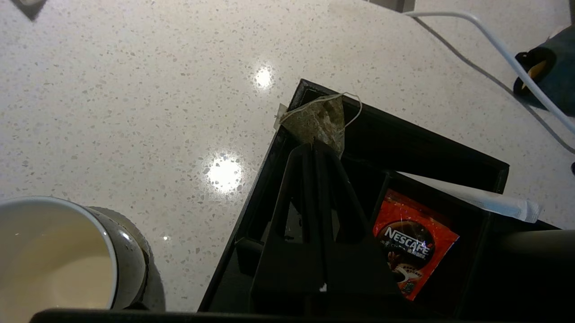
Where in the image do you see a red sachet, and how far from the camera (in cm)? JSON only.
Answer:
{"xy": [413, 242], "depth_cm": 21.6}

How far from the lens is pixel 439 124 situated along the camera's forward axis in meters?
0.31

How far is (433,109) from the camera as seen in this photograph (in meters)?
0.31

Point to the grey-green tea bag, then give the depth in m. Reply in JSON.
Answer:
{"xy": [320, 119], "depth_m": 0.178}

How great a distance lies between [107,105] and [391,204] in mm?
253

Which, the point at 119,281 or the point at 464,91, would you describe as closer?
the point at 119,281

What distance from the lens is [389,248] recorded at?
0.709 feet

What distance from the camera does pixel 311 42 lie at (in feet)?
0.99

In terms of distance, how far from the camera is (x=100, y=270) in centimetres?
20.9

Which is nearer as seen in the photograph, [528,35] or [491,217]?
[491,217]

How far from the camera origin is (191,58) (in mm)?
276

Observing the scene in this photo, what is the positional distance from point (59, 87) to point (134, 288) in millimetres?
194

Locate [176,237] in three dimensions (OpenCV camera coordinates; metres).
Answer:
(-0.093, 0.062, 0.239)

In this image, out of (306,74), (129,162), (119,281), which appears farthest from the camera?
(306,74)

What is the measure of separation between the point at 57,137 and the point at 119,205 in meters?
0.08

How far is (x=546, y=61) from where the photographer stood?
0.34m

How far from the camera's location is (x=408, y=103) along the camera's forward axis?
0.31m

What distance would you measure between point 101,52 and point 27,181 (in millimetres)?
128

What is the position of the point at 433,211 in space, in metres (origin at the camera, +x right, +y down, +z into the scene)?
(0.106, 0.037, 0.214)
